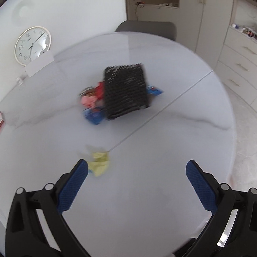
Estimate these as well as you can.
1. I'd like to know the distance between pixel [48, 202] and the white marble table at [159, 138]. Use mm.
229
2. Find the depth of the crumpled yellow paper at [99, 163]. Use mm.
213
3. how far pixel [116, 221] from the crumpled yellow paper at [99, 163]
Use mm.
116
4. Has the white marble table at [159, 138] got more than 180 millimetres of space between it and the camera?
yep
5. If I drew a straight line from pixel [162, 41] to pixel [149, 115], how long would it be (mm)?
534
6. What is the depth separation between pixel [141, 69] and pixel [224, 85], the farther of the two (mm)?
1104
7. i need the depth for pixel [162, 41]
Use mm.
534
